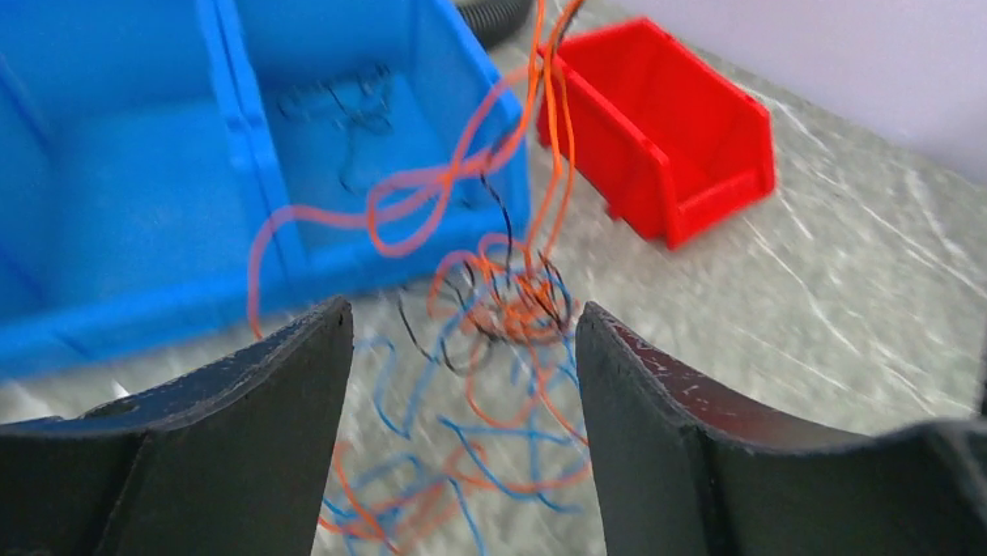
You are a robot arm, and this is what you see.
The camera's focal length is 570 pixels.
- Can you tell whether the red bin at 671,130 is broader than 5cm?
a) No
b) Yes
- b
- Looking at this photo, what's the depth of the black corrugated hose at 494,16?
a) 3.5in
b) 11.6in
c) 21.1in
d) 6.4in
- c
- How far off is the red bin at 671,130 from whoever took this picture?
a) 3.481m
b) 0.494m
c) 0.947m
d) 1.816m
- b
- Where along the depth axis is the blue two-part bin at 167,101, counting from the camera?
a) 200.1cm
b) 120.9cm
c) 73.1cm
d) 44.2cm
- d
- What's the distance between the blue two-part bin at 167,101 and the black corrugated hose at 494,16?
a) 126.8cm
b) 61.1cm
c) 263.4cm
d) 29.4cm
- d
